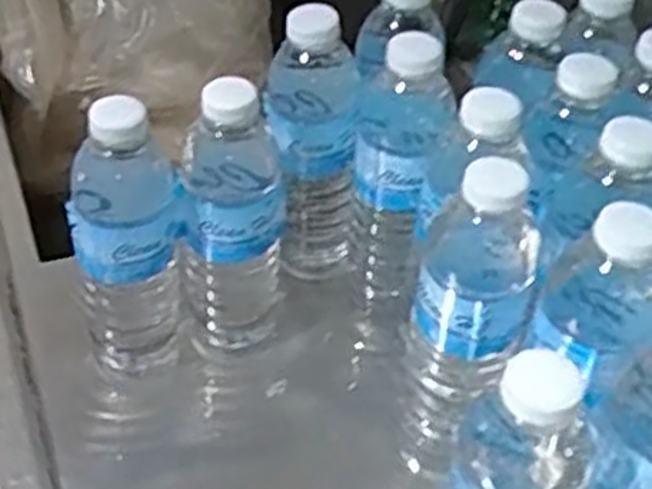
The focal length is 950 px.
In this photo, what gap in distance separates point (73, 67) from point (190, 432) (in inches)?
18.87

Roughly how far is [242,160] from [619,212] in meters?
0.240

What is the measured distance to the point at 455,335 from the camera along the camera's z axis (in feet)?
1.730

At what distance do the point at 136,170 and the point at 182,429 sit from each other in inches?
7.16

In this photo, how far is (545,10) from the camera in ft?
1.984

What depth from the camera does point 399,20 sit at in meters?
0.622

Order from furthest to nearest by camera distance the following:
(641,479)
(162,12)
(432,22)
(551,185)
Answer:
(162,12)
(432,22)
(551,185)
(641,479)

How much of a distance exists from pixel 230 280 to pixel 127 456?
5.16 inches

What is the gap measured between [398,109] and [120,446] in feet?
0.915

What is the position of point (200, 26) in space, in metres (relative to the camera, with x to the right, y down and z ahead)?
(-0.126, -0.221, 0.947)

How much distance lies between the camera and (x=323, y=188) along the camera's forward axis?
0.654 m

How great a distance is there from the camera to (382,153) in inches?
23.84

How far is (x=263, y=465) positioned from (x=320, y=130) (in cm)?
21.8

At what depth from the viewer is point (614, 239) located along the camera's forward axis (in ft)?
1.530

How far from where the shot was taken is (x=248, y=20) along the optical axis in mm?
968

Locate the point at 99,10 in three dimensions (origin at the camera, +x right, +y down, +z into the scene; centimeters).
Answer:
(-23.2, -24.0, 94.9)

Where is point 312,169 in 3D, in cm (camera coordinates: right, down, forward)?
(-0.9, -5.0, 63.7)

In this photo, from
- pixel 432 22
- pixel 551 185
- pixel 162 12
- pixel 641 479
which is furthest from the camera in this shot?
pixel 162 12

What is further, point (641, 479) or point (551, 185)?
point (551, 185)

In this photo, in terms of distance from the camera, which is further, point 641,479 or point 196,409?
point 196,409

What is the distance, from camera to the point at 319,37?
0.590 m

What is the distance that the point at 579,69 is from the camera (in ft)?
1.847

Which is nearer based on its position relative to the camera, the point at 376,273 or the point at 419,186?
the point at 419,186
